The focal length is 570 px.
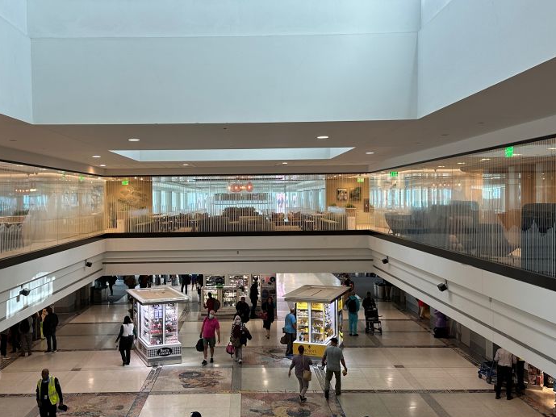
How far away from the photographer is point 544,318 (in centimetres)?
904

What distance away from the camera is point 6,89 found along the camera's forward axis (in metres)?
7.57

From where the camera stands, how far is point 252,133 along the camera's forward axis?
33.2 ft

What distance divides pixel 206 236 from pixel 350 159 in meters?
6.66

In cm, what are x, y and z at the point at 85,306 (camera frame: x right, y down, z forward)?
(-921, 466, 2637)

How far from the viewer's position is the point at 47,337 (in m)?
18.2

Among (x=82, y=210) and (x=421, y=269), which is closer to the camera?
(x=421, y=269)

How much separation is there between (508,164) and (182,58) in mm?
6447

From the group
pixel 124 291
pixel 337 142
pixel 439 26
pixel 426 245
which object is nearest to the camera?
pixel 439 26

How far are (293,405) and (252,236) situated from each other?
33.0 feet

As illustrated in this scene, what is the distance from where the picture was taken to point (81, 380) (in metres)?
14.9

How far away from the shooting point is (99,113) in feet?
27.4

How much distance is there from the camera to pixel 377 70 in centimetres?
868

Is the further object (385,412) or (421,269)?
(421,269)

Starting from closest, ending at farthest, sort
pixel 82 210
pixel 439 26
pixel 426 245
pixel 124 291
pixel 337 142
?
pixel 439 26
pixel 337 142
pixel 426 245
pixel 82 210
pixel 124 291

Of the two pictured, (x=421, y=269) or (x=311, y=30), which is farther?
(x=421, y=269)

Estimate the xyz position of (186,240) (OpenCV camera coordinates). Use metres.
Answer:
(-3.64, 1.27, 22.10)

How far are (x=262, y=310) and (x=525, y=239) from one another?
46.5 ft

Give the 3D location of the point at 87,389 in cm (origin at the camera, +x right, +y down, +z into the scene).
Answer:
(-486, 464, 1407)

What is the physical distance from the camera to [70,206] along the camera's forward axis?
60.8ft

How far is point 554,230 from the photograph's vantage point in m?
9.15

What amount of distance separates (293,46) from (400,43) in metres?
1.61

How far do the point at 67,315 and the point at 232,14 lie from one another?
19.5 m
